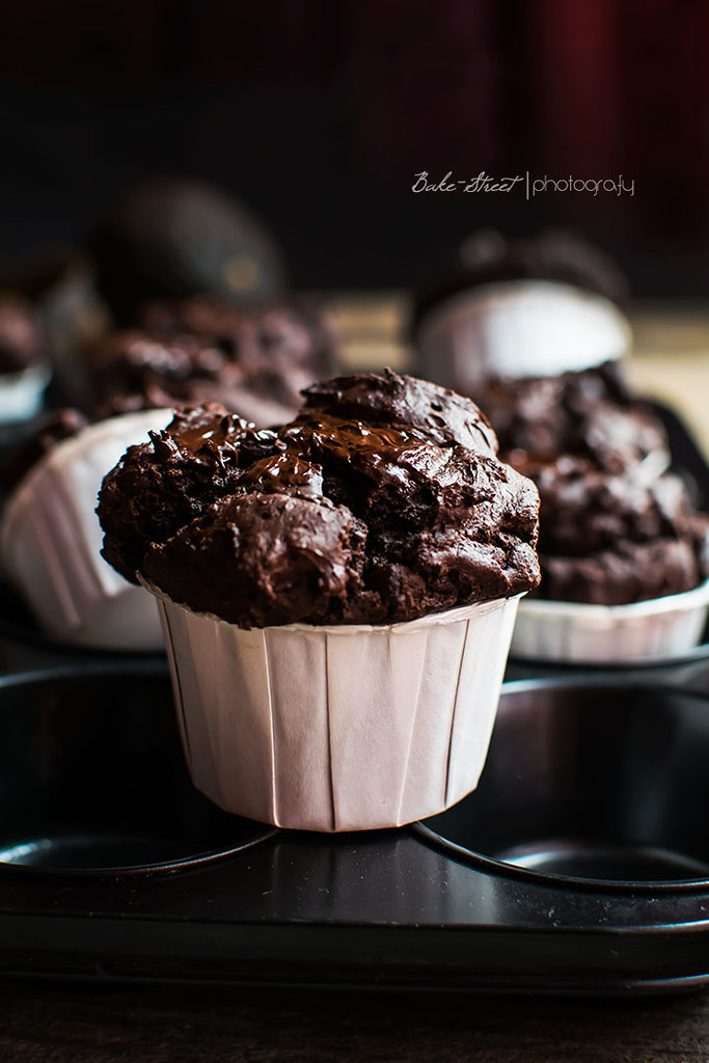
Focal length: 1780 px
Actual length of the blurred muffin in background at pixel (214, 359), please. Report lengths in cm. 7.9 cm
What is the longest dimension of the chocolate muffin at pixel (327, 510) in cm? 7.6 cm
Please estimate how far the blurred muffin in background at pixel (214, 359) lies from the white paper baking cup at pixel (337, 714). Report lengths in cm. 23.8 cm
